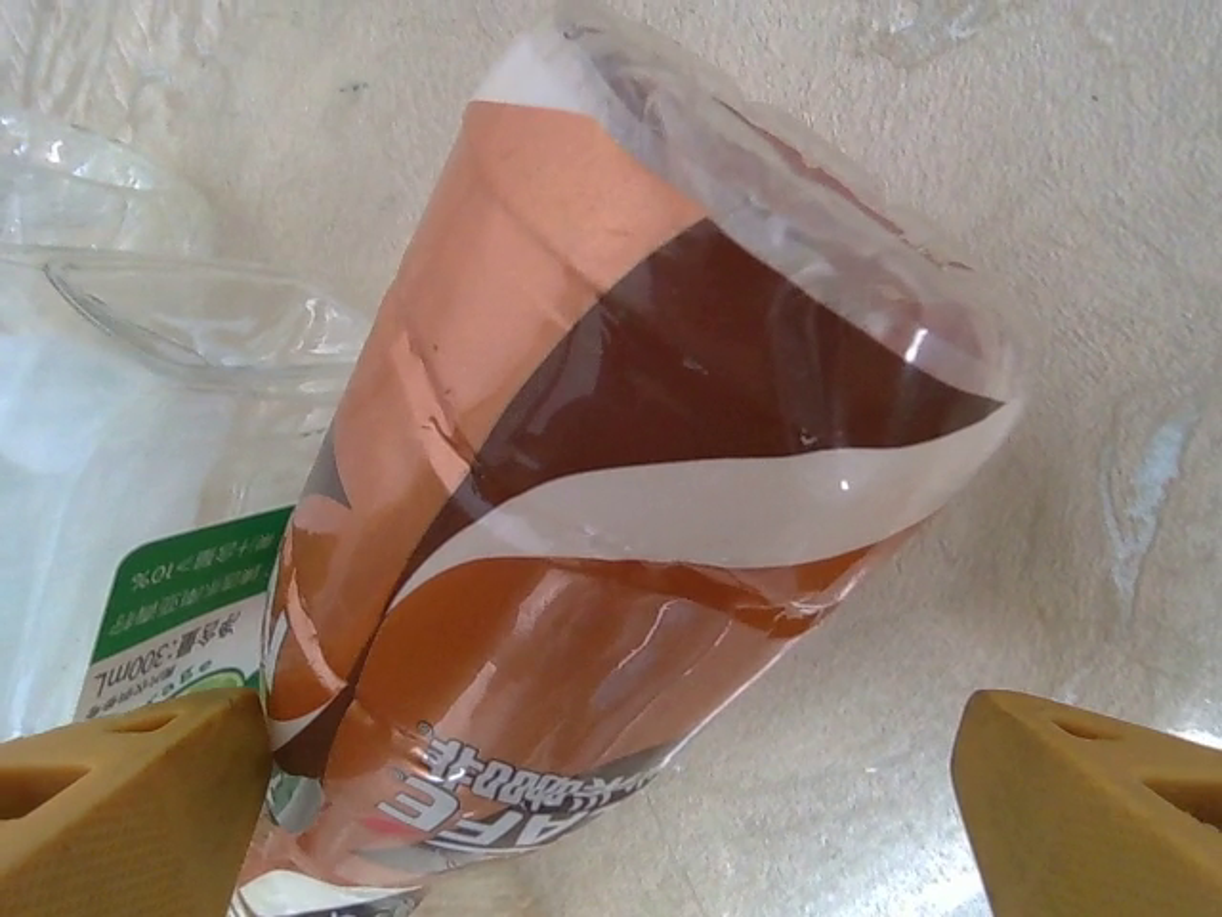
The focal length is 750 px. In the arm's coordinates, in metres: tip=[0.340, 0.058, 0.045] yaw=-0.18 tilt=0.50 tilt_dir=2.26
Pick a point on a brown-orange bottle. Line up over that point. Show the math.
Brown-orange bottle: pixel (611, 497)
Where the gripper would land: (612, 725)
Gap right in the picture ≈ 0.013 m
Gap up in the picture ≈ 0.036 m
Picture right, in the arm's axes = (cos(yaw), sin(yaw)) = (cos(-0.18), sin(-0.18)) = (0.984, -0.179)
Picture up, in the arm's axes = (-sin(yaw), cos(yaw)) = (0.179, 0.984)
Move = gap right × picture right + gap up × picture up = 0.013 × (0.984, -0.179) + 0.036 × (0.179, 0.984) = (0.019, 0.033) m
New position = tip + move = (0.340, 0.058) + (0.019, 0.033) = (0.359, 0.091) m
Distance to move = √(0.019² + 0.033²) = 0.038 m
Lined up already (within 0.02 m)? 0.038 ≥ 0.02, so no
